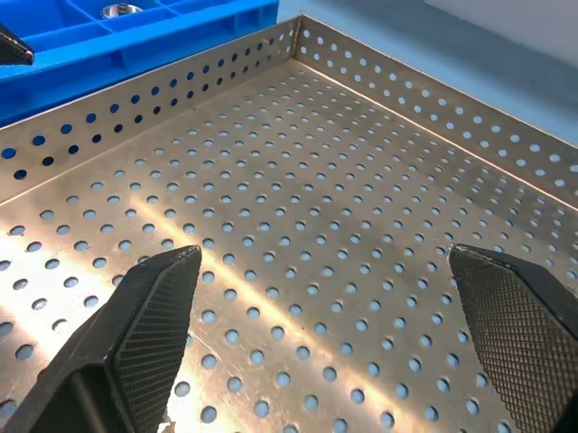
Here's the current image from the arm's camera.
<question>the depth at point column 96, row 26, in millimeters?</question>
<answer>From the lens, point column 96, row 26 is about 262 millimeters away.</answer>
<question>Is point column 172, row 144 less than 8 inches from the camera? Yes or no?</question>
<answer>No.</answer>
